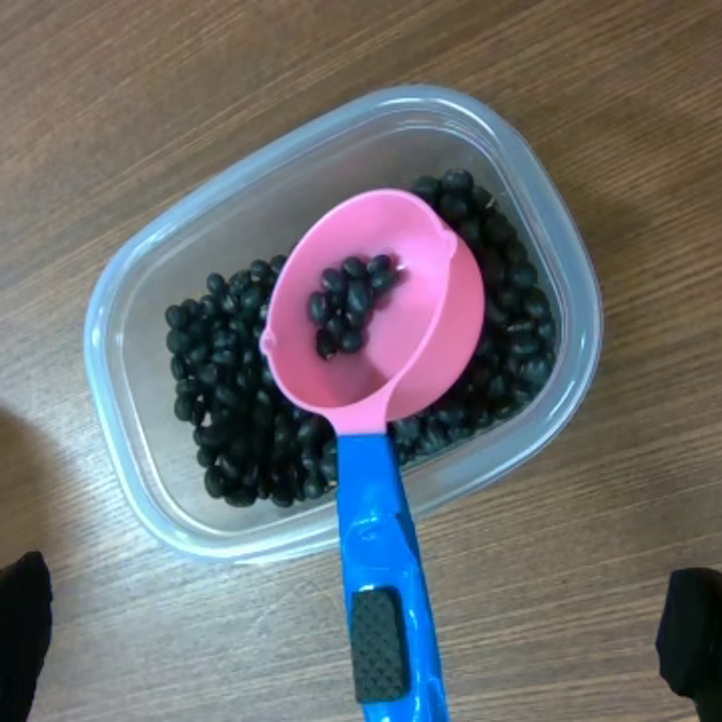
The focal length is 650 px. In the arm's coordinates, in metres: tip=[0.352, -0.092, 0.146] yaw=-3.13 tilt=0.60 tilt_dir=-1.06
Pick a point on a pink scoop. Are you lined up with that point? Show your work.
Pink scoop: pixel (374, 301)
Going straight down, the gripper lands at: (499, 491)
Error right in the image ≈ -0.039 m
Error up in the image ≈ 0.068 m
Image right, in the arm's axes = (cos(yaw), sin(yaw)) = (cos(-3.13), sin(-3.13)) = (-1.000, -0.012)
Image up, in the arm's axes = (-sin(yaw), cos(yaw)) = (0.012, -1.000)
Move = error right * image right + error up * image up = -0.039 * (-1.000, -0.012) + 0.068 * (0.012, -1.000) = (0.040, -0.068) m
Target = tip + move = (0.352, -0.092) + (0.040, -0.068) = (0.392, -0.160) m
Length of the move = sqrt(0.040^2 + (-0.068)^2) = 0.079 m
Lined up (within 0.02 m)? 0.079 >= 0.02, so no
